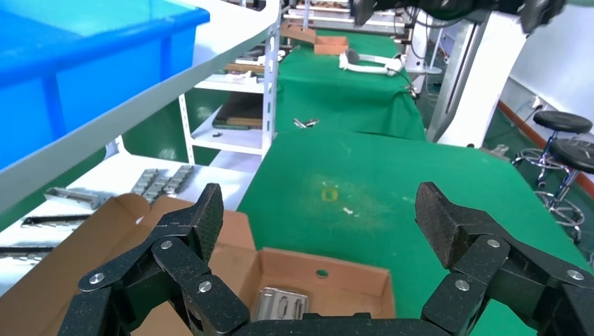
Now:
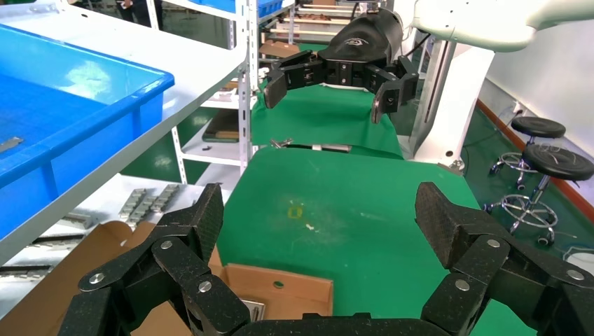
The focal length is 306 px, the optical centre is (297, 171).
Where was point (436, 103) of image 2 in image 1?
[459, 92]
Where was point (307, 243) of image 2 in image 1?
[347, 229]
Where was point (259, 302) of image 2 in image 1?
[301, 294]
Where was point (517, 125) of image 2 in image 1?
[541, 119]
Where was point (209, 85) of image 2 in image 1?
[241, 39]
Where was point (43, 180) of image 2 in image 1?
[45, 106]
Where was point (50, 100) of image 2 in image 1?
[55, 39]
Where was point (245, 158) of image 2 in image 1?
[269, 137]
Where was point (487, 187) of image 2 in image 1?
hidden
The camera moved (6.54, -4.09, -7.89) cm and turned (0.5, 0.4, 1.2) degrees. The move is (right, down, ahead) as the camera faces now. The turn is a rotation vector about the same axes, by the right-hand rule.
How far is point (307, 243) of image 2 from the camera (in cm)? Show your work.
Match in image 1: (347, 229)
Lens distortion: small
With the camera's turn undone = (347, 229) rotated by (-0.5, -0.4, -1.2) degrees = (346, 231)
Shift in x = 346 − 307 = 39 px
Pixels from centre = 346 − 297 = 49 px
Depth = (focal length × move right − pixels from centre × move ahead) ÷ shift = (306 × 6.54 − 49 × (-7.89)) ÷ 39 = (2001.24 − (-386.61)) ÷ 39 = 2387.85 ÷ 39 = 61.2 cm
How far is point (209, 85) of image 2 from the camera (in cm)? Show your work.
Match in image 1: (241, 39)
Lens distortion: small
With the camera's turn undone = (241, 39) rotated by (-0.5, -0.4, -1.2) degrees = (236, 43)
Shift in y = 43 − 85 = -42 px
Pixels from centre = 43 − 171 = -128 px
Depth = (focal length × move down − pixels from centre × move ahead) ÷ shift = (306 × (-4.09) − (-128) × (-7.89)) ÷ (-42) = (-1251.54 − 1009.92) ÷ (-42) = -2261.46 ÷ (-42) = 53.8 cm
